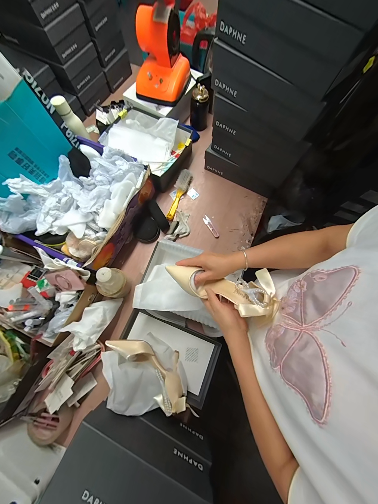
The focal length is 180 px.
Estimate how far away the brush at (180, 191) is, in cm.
72.4
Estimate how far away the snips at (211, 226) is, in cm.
70.0
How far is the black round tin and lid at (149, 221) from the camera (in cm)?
66.4
